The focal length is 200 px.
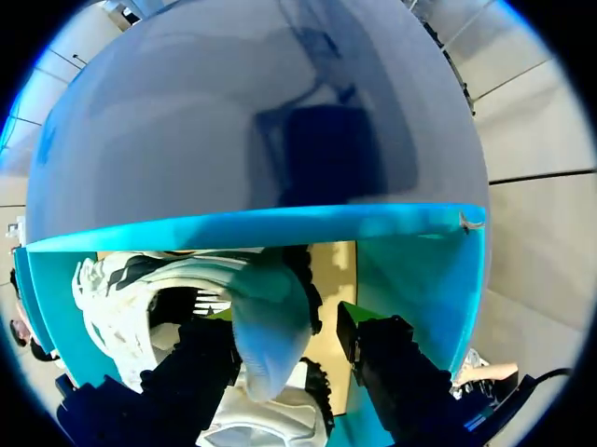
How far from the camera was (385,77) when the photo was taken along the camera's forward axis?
176mm

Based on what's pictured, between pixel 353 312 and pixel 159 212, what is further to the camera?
pixel 159 212

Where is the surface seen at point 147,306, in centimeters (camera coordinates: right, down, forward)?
(-8.5, 4.5, 8.2)

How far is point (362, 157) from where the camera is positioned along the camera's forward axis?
18.1 centimetres

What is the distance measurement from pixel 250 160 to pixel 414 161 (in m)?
0.175

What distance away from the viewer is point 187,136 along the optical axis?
0.584 ft

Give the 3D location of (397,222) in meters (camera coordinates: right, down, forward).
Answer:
(0.026, -0.002, 0.046)

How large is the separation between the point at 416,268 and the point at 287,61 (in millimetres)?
248

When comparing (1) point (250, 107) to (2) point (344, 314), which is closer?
(2) point (344, 314)

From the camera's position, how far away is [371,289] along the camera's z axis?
143mm

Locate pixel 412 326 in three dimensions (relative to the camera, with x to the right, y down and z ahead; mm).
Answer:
(56, 48, 75)

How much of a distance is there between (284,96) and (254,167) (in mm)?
87

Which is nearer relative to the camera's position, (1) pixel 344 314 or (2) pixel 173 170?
(1) pixel 344 314

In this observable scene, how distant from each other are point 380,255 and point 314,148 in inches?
4.62

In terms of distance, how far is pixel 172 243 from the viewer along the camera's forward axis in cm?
4.5

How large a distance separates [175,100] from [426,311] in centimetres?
31.0

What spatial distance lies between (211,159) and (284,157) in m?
0.076

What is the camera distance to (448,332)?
52 millimetres

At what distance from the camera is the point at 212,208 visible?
0.597ft

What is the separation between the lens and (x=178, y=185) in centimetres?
18.1

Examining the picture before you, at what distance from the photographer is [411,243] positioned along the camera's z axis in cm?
8.4
